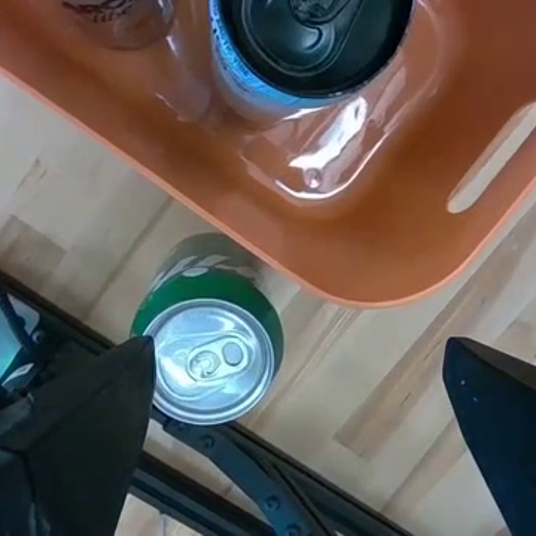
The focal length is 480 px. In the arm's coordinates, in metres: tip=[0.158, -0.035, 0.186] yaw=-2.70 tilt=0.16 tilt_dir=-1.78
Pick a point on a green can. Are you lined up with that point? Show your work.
Green can: pixel (206, 314)
Going straight down, the gripper lands at: (246, 234)
Error right in the image: about -0.024 m
Error up in the image: about -0.013 m
Image right, in the arm's axes = (cos(yaw), sin(yaw)) = (cos(-2.70), sin(-2.70)) = (-0.904, -0.427)
Image up, in the arm's axes = (-sin(yaw), cos(yaw)) = (0.427, -0.904)
Move = error right * image right + error up * image up = -0.024 * (-0.904, -0.427) + (-0.013) * (0.427, -0.904) = (0.016, 0.022) m
Goal = tip + move = (0.158, -0.035) + (0.016, 0.022) = (0.174, -0.013) m
Length of the move = sqrt(0.016^2 + 0.022^2) = 0.027 m
Lined up (within 0.02 m)? 0.027 >= 0.02, so no
